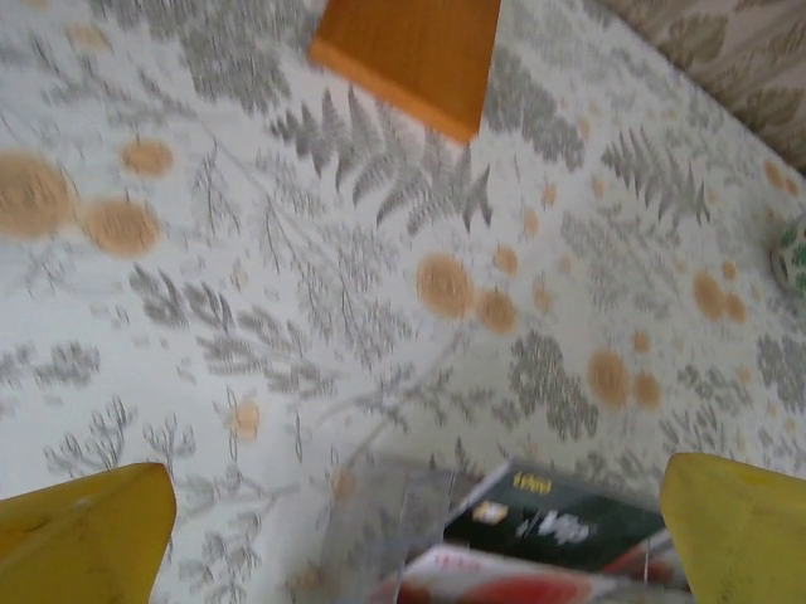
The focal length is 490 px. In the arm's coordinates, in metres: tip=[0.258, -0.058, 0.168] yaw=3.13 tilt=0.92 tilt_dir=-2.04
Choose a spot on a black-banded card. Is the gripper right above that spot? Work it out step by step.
Black-banded card: at (572, 529)
Where the gripper would land: (242, 480)
Offset right in the picture ≈ 0.103 m
Offset up in the picture ≈ -0.018 m
Picture right, in the arm's axes = (cos(yaw), sin(yaw)) = (cos(3.13), sin(3.13)) = (-1.000, 0.012)
Picture up, in the arm's axes = (-sin(yaw), cos(yaw)) = (-0.012, -1.000)
Move = offset right × picture right + offset up × picture up = 0.103 × (-1.000, 0.012) + (-0.018) × (-0.012, -1.000) = (-0.103, 0.019) m
Goal = tip + move = (0.258, -0.058) + (-0.103, 0.019) = (0.155, -0.039) m
Length of the move = √((-0.103)² + 0.019²) = 0.105 m
Lined up (within 0.02 m)? 0.105 ≥ 0.02, so no
